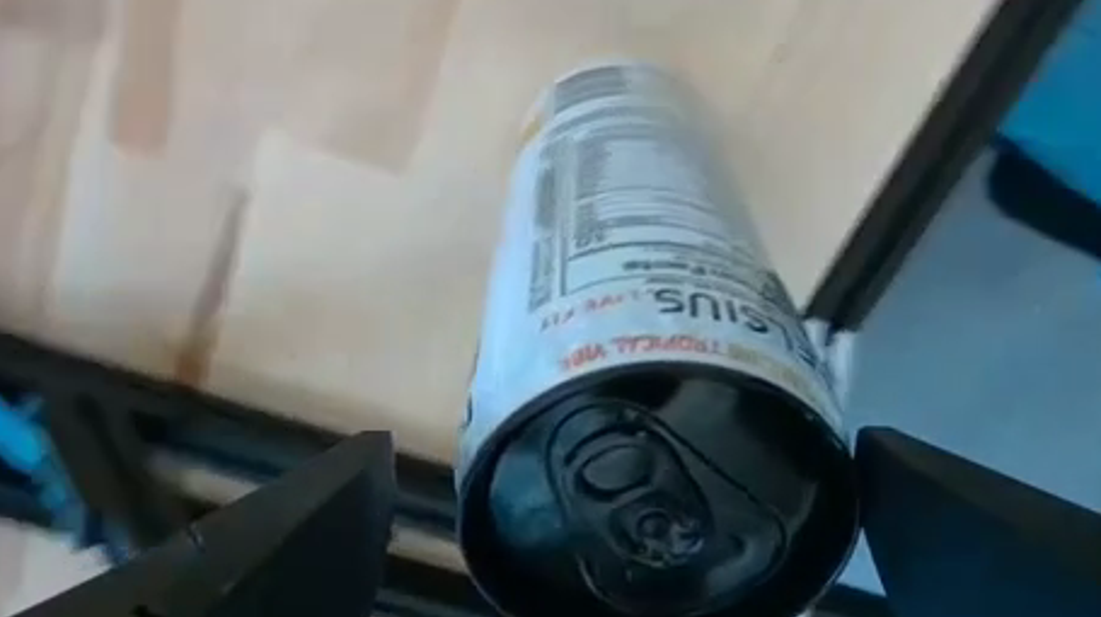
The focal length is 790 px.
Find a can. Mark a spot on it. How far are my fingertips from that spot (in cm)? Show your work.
Where the fingertips would meet: at (632, 468), depth ≈ 11.0 cm
Can: at (659, 519), depth ≈ 10.7 cm
Ahead = object depth - fingertip depth = 10.7 - 11.0 = -0.3 cm
Right of the fingertips ≈ 0.4 cm
Down from the fingertips ≈ 0.7 cm
Straight-line distance = √(ahead² + right² + down²) = √((-0.3)² + 0.4² + 0.7²) = 0.9 cm
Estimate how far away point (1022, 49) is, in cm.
22.6
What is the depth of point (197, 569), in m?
0.066
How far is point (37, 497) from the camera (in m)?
0.281
